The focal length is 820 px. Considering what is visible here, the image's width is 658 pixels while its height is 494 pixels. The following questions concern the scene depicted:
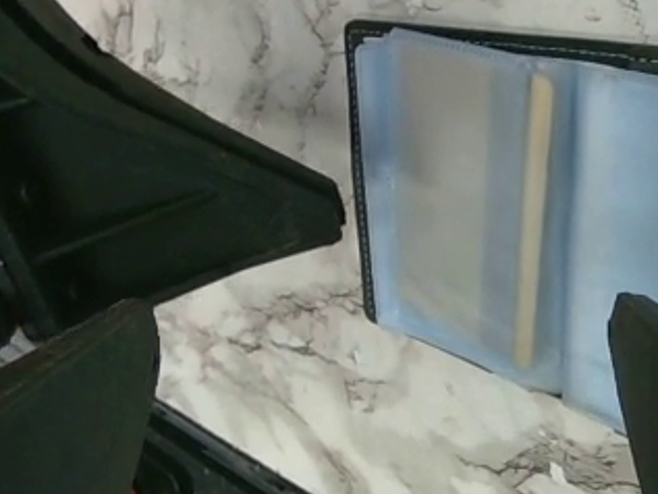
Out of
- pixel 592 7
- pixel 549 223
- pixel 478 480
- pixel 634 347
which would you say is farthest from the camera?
pixel 478 480

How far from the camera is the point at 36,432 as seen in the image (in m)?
0.106

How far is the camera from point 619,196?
186mm

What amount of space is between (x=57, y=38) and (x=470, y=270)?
0.419 feet

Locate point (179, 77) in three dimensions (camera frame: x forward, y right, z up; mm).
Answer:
(357, -64, 73)

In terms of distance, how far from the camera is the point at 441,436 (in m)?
0.290

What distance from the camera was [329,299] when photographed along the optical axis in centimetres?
32.0

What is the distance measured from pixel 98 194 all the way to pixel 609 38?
0.135m

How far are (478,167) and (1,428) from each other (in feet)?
0.496

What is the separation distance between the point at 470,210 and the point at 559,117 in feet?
0.141

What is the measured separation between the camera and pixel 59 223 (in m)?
0.220

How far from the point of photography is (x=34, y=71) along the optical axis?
7.79 inches

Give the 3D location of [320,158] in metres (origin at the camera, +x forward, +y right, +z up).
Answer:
(0.293, -0.002, 0.032)

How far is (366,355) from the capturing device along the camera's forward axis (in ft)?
1.021

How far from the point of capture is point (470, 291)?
239mm

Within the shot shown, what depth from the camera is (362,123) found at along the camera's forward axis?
250mm

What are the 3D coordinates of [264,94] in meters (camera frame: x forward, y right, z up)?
(0.308, -0.024, 0.057)

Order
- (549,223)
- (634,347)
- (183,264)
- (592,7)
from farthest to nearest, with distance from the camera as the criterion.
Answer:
(183,264), (549,223), (592,7), (634,347)

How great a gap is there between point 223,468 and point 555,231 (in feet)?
1.041

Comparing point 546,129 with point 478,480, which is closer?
point 546,129

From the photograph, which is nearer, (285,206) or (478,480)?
(285,206)
